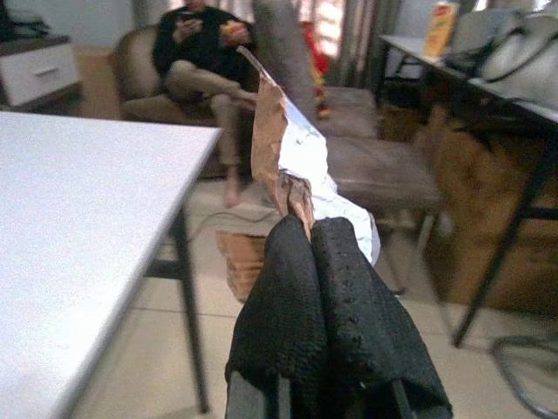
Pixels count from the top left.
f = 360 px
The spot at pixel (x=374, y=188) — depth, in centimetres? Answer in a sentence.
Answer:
In camera coordinates, the spot at pixel (x=374, y=188) has a depth of 99.2 cm.
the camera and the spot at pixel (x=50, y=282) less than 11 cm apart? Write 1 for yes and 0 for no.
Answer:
0
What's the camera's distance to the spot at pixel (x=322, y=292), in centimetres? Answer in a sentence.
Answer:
The z-distance from the camera to the spot at pixel (x=322, y=292) is 6.7 cm.
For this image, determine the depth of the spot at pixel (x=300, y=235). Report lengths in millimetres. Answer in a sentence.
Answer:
The estimated depth of the spot at pixel (x=300, y=235) from the camera is 85 mm.
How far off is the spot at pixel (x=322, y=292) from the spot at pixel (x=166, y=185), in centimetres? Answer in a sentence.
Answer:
The spot at pixel (x=166, y=185) and the spot at pixel (x=322, y=292) are 38.4 cm apart.
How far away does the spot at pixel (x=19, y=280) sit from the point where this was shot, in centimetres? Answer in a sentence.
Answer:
From where the picture was taken, the spot at pixel (x=19, y=280) is about 28.3 cm away.
